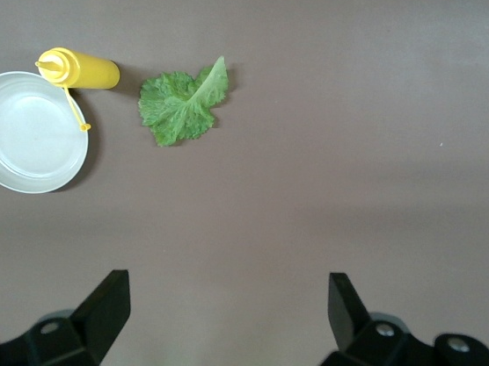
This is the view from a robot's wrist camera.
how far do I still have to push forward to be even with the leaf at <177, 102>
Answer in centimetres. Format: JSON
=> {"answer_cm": 38.7}
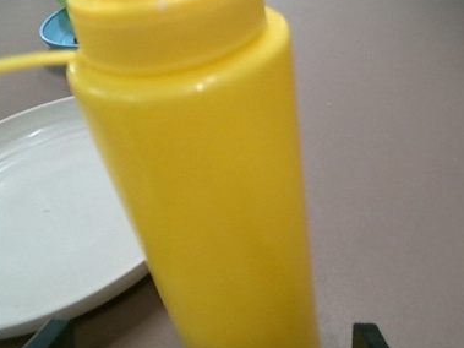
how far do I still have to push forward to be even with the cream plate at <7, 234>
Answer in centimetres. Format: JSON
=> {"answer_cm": 10.3}
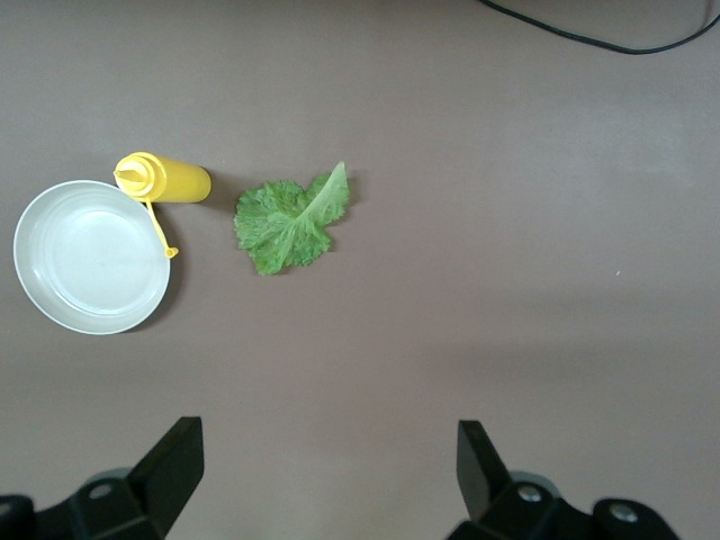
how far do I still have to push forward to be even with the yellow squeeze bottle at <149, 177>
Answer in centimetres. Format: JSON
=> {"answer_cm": 26.2}
